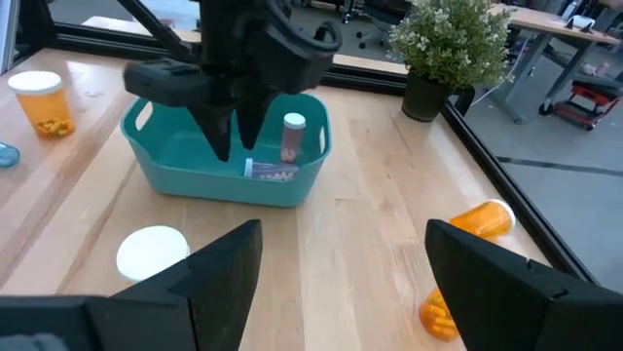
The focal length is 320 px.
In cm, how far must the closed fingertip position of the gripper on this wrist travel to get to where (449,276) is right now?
3.6

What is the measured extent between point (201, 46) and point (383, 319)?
0.916 ft

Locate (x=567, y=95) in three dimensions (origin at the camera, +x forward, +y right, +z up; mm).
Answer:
(3059, 2490, 801)

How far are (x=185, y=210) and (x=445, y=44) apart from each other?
412 mm

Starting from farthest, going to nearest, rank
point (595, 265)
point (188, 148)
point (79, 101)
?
point (595, 265) > point (79, 101) > point (188, 148)

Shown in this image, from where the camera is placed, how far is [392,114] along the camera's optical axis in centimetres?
57.7

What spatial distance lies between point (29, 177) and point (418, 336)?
41.1 centimetres

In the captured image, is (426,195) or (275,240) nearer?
(275,240)

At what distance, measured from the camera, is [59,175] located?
332mm

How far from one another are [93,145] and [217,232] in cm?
19.9

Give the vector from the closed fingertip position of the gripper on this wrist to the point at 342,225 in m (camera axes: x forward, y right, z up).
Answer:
(0.243, 0.022, -0.036)

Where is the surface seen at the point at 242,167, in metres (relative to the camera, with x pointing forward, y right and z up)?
(0.392, -0.087, 0.012)

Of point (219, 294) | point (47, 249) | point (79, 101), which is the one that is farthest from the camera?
point (79, 101)

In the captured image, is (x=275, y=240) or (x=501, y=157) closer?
(x=275, y=240)

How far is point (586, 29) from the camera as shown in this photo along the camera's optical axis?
2319 mm

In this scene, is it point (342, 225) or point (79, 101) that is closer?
point (342, 225)

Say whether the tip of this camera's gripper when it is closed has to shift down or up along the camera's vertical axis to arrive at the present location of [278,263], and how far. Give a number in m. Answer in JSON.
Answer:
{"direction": "down", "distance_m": 0.064}

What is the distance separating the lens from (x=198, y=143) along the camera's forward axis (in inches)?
16.12

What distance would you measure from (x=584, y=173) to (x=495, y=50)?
251.4 centimetres

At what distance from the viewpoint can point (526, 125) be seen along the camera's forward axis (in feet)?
8.920

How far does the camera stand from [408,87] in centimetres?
55.6

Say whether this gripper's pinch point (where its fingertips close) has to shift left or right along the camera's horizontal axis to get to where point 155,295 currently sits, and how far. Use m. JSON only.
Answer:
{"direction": "left", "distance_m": 0.040}

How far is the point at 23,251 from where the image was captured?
0.265 meters

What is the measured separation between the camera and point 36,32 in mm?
507

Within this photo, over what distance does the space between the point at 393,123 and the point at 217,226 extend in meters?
0.362

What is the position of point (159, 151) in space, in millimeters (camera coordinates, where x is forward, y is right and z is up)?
(370, -181, 30)

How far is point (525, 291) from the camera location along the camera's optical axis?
0.205ft
